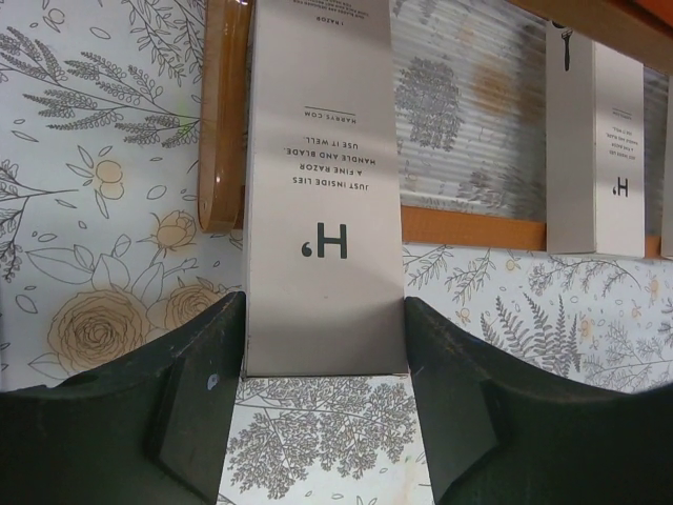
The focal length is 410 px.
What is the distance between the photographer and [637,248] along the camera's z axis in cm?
27.0

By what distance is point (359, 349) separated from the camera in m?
0.14

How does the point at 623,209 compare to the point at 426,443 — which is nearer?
the point at 426,443

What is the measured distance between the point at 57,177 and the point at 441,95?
8.84 inches

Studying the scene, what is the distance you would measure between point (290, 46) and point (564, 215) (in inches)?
8.34

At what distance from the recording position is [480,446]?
0.08 metres

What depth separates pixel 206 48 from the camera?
0.630 ft

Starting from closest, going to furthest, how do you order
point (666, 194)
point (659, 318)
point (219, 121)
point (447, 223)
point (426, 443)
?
point (426, 443) → point (219, 121) → point (447, 223) → point (666, 194) → point (659, 318)

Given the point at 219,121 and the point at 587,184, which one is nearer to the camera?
the point at 219,121

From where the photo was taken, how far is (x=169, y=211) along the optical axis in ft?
0.64

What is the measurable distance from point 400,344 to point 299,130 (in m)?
0.08

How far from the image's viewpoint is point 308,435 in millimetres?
228

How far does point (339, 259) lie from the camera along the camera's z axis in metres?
0.14

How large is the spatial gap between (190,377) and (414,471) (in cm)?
22.1

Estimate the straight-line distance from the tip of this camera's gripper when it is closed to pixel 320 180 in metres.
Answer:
0.04

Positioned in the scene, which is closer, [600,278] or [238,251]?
[238,251]

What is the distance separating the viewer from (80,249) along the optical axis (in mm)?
178

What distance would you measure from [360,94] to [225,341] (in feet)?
0.34

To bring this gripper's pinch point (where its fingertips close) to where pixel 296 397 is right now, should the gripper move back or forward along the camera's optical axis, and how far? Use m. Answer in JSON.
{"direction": "forward", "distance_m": 0.075}

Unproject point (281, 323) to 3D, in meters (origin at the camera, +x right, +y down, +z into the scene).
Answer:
(-0.015, 0.021, 0.129)

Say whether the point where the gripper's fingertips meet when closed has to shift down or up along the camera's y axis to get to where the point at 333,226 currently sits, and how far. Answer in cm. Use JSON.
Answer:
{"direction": "up", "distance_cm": 2.8}

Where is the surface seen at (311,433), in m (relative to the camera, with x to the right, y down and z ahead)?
(-0.009, 0.099, 0.229)

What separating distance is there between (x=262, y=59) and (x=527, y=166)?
0.776ft

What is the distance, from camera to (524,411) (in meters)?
0.06

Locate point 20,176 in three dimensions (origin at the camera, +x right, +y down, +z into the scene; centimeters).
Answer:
(-12.7, -3.3, 16.8)

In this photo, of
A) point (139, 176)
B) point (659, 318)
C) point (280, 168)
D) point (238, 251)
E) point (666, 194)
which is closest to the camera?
point (280, 168)

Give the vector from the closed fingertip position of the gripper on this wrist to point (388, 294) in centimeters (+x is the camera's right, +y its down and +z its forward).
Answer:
(2.2, -0.5, -0.7)
